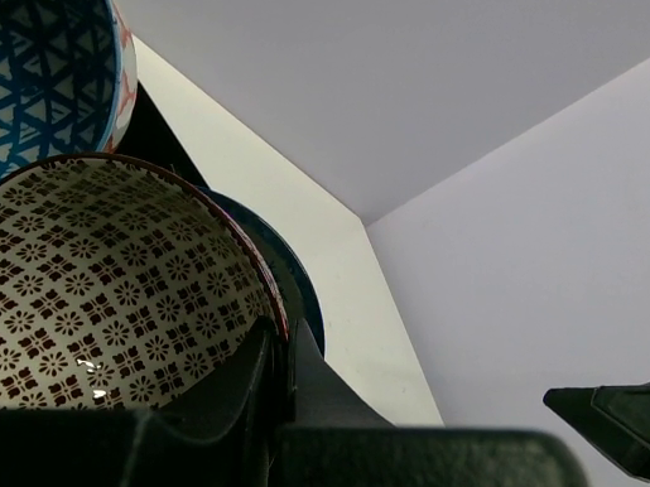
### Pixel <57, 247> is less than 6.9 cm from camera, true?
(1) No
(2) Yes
(1)

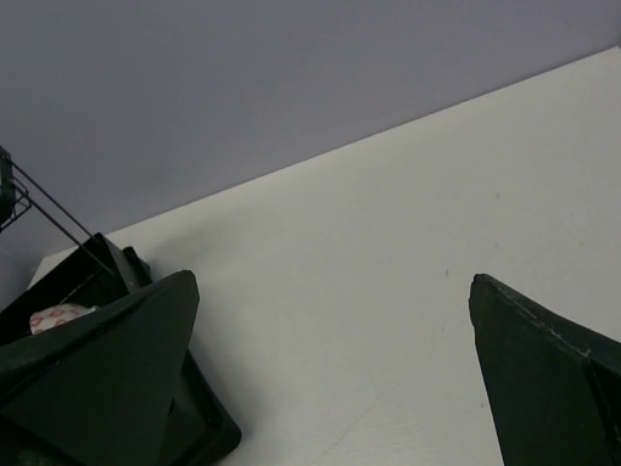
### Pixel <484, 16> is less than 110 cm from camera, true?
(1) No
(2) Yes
(2)

